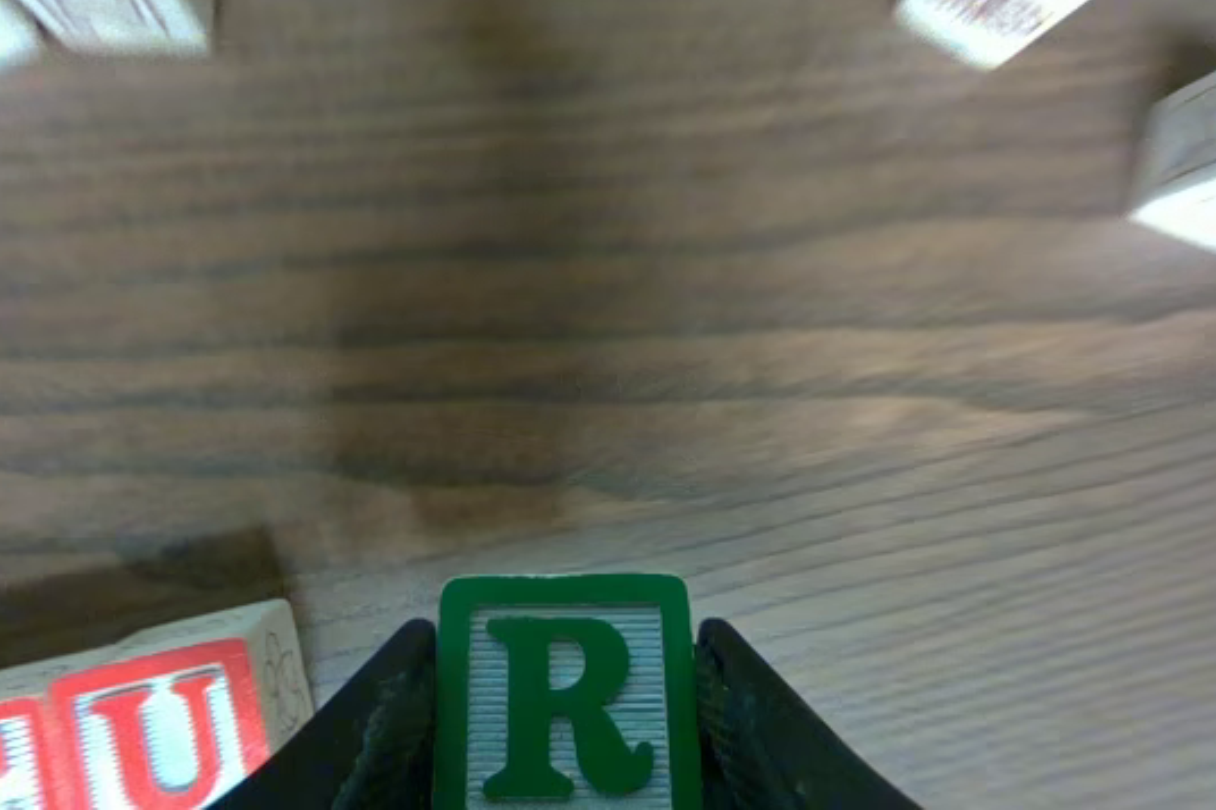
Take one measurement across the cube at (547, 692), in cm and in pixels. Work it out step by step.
Real size ≈ 2.8 cm
Opposite edges: (438, 692), (693, 692)
Size in the image = 693 - 438 = 255 px
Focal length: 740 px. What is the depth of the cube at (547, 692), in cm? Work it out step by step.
Distance = focal length × real size / size in the image = 740 × 2.8 / 255 = 8.1 cm
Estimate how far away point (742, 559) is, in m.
0.16
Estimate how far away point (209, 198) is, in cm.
14.9
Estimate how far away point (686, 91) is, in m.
0.16
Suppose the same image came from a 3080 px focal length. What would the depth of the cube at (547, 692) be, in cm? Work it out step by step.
Distance = focal length × real size / size in the image = 3080 × 2.8 / 255 = 33.8 cm
